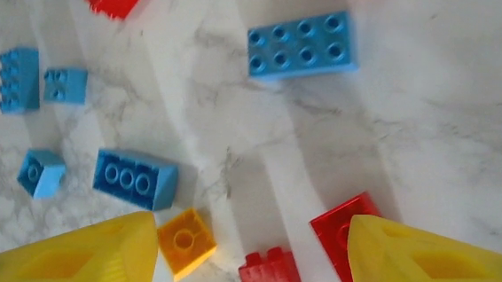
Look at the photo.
If the image gets a direction arrow showing which way the yellow brick at pixel (184, 239) must move to reach the gripper, does it point left or right? -> right
Would shoving the dark blue brick at pixel (136, 180) leftward bring it closer to the middle of the picture? -> no
Horizontally in the camera view, the space between the dark blue brick at pixel (136, 180) and the small red brick at pixel (273, 278) lies on which side of the dark blue brick at pixel (136, 180), right or left? -> right
Suppose someone at the camera is told the small red brick at pixel (273, 278) is rightward of the yellow brick at pixel (184, 239). Were they told the truth? -> yes
